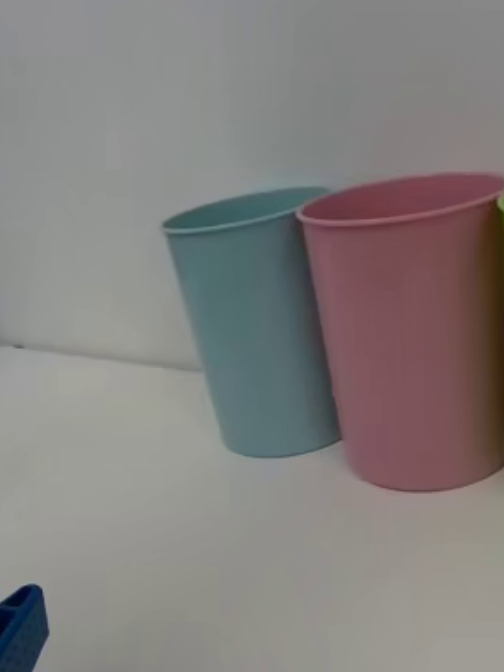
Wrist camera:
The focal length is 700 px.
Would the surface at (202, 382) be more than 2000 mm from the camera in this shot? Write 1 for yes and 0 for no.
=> 0
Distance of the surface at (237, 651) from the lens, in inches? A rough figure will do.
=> roughly 17 in
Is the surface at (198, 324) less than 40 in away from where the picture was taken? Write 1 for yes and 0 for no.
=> 1
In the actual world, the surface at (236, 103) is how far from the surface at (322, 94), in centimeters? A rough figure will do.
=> roughly 10 cm
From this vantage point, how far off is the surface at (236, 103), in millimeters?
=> roughly 670 mm
